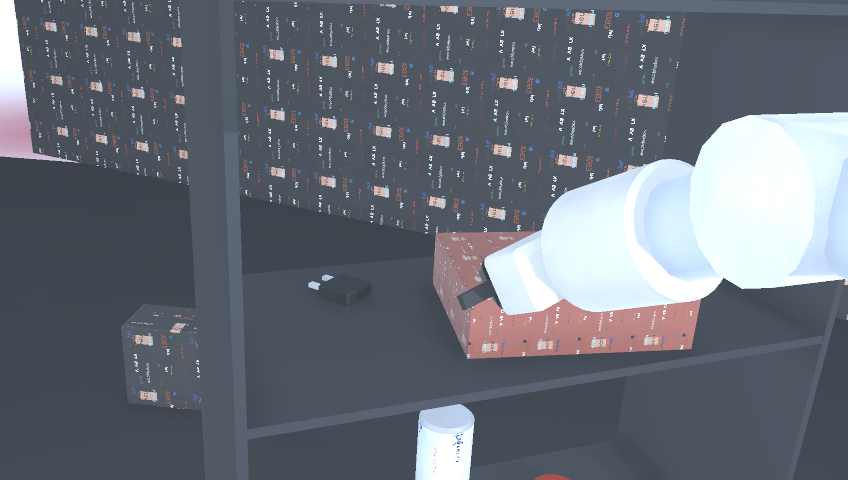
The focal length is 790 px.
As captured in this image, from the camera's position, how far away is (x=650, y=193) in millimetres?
363

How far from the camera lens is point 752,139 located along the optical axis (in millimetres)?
292

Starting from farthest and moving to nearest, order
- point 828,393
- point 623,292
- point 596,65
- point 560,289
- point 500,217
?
point 500,217, point 596,65, point 828,393, point 560,289, point 623,292

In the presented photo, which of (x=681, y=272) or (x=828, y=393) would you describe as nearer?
(x=681, y=272)

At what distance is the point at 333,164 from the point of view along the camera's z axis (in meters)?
3.76

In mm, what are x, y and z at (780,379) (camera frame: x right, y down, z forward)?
(373, 146, 829)

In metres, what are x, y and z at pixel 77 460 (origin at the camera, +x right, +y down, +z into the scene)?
(-0.874, 0.556, 2.000)

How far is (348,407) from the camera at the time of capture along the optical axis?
612mm

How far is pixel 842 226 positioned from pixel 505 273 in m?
0.19

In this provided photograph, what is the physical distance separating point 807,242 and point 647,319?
449 mm

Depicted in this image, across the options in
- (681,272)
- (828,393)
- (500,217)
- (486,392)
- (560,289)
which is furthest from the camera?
(500,217)

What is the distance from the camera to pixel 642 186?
362 mm

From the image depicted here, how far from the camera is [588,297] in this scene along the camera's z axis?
1.314 ft

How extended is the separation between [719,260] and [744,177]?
1.40 inches

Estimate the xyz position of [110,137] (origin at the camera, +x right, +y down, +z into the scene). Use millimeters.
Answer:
(-1695, -554, 4288)

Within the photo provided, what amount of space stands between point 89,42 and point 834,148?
14.500ft

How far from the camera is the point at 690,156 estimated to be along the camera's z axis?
93.1cm

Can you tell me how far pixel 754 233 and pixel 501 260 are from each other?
0.15m

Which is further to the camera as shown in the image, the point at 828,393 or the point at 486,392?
the point at 828,393

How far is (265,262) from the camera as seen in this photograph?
3.25 m

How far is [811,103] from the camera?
0.76 meters

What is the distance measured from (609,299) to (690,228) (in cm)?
6.9
